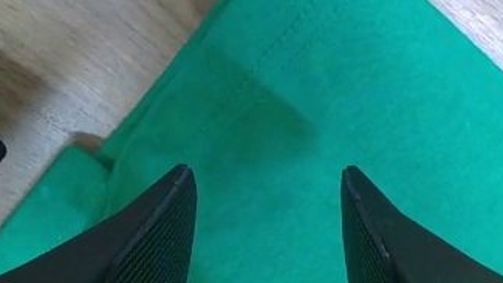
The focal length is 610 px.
<question>How big is the gap between the gripper tips and the green cloth at (322, 67) (millimetres)?</question>
<answer>36 millimeters.</answer>
